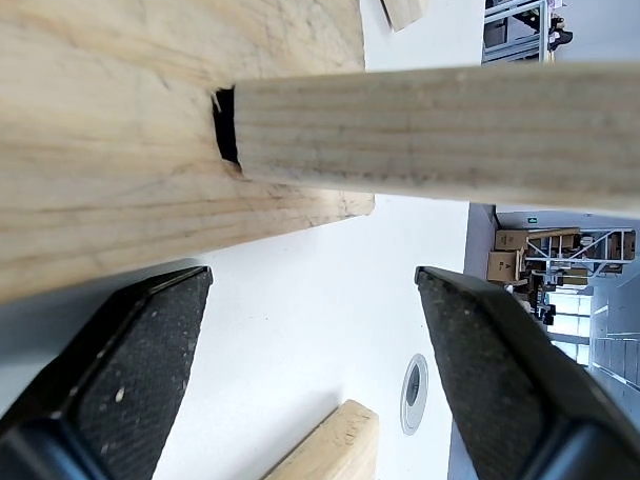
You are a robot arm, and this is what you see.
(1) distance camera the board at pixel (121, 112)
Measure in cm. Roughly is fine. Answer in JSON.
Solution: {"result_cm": 5}
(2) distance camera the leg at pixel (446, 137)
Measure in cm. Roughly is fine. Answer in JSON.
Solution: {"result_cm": 5}
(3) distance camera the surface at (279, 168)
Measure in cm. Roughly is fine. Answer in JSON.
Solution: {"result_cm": 7}
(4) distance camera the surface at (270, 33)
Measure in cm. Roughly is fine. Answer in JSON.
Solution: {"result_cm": 8}
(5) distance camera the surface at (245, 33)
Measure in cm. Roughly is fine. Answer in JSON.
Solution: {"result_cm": 8}
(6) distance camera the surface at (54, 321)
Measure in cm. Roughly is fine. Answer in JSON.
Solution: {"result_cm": 7}
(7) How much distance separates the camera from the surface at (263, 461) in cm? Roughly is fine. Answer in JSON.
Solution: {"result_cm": 11}
